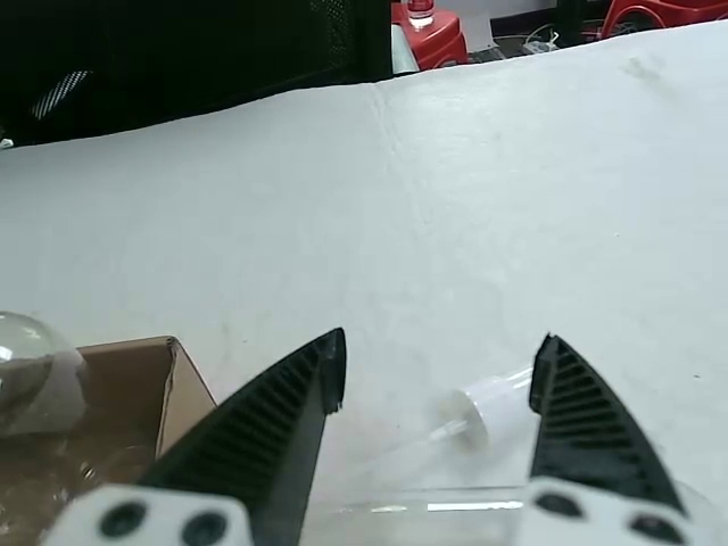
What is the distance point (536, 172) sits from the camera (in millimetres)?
336

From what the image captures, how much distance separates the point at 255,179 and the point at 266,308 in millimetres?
119

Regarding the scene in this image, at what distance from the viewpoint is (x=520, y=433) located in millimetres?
211

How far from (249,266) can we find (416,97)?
0.213m

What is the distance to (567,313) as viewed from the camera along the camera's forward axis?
0.834 ft

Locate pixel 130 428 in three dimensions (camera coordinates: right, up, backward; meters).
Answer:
(-0.103, -0.066, -0.218)

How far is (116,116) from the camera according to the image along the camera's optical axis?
20.56 inches

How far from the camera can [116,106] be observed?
515mm

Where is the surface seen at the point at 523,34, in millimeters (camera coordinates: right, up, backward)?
(652, 1040, -2243)

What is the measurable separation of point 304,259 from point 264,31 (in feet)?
0.982

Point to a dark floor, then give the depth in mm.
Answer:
(171, 57), 486 mm

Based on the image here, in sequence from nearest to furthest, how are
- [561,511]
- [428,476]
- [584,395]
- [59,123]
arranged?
[561,511]
[584,395]
[428,476]
[59,123]

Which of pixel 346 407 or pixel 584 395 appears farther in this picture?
pixel 346 407

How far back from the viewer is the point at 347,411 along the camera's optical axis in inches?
8.84

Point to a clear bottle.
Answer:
(455,503)

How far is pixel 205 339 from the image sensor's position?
0.257 metres

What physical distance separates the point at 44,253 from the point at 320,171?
0.177 metres

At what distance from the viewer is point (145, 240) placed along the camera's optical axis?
1.027ft

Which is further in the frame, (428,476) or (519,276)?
(519,276)
